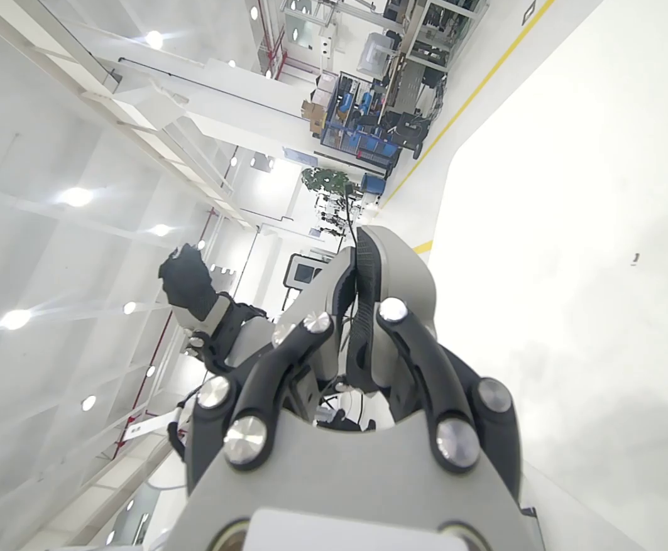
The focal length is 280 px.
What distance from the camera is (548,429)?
0.285m

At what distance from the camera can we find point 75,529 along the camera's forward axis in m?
5.684

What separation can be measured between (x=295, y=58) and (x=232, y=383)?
8.474 m

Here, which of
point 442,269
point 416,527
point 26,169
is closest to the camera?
point 416,527

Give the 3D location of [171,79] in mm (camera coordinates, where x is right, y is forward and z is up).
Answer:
(-2767, 4674, 3395)

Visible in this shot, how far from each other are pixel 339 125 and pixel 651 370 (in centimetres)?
505.6

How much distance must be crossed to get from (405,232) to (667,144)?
342.0cm

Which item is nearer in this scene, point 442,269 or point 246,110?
point 442,269

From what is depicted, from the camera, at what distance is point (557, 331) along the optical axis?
0.295 m

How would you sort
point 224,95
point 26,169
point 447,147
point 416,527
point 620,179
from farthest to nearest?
point 224,95 > point 26,169 > point 447,147 > point 620,179 > point 416,527

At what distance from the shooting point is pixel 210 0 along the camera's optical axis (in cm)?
516.9

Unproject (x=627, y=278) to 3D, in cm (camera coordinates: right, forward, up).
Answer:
(26.5, 23.4, -0.2)

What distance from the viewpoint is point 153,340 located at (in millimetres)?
7295

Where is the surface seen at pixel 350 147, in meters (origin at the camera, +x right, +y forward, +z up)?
(0.315, 4.881, 2.376)

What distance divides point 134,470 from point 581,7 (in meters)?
9.176

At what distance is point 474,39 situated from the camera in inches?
105.70

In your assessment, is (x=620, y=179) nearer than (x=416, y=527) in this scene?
No

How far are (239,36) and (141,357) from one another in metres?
7.579

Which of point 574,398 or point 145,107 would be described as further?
point 145,107

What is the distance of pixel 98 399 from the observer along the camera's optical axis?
629.7 cm

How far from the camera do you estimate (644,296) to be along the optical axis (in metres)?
0.219

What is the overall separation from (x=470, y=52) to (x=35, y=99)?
18.243 ft

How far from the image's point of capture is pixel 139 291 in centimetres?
642.9
